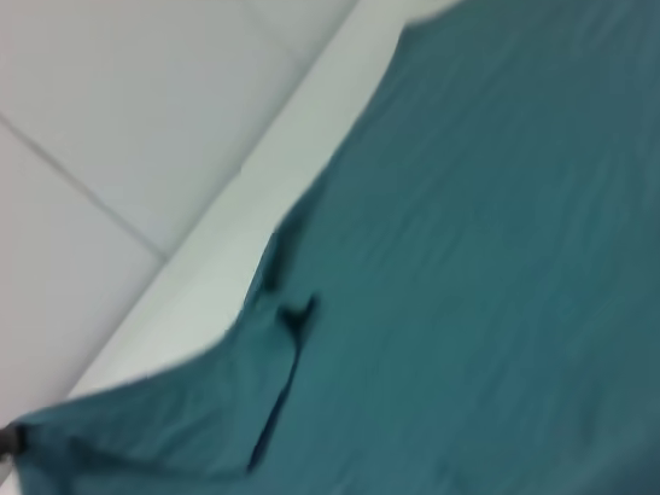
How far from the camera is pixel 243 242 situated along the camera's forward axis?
852mm

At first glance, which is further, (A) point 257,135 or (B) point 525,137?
(A) point 257,135

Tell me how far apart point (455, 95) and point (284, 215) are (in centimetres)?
22.7

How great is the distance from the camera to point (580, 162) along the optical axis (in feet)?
1.453

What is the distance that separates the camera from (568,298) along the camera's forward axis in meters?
0.369

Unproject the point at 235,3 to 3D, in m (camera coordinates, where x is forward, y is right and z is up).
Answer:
(1.142, -0.146, 0.378)

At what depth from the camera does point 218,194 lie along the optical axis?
1110mm

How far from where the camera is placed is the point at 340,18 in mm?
1252

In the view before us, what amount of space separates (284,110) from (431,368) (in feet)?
2.598

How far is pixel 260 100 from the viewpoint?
3.809 feet

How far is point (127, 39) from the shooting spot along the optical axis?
1036mm

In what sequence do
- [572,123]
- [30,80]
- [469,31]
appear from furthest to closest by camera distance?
[30,80], [469,31], [572,123]

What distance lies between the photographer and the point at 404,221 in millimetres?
560

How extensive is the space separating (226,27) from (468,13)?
466 mm

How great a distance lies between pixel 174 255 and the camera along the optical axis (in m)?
1.049

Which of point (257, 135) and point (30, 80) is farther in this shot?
point (257, 135)

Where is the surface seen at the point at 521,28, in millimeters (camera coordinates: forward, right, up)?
(653, 169, 193)

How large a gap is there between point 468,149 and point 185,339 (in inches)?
14.91

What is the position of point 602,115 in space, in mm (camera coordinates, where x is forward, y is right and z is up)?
(461, 170, 82)

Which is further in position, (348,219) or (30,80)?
(30,80)

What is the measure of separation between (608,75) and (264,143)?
2.183ft

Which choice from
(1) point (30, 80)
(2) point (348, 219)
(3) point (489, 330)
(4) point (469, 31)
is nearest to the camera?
(3) point (489, 330)

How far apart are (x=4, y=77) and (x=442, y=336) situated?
0.750 metres
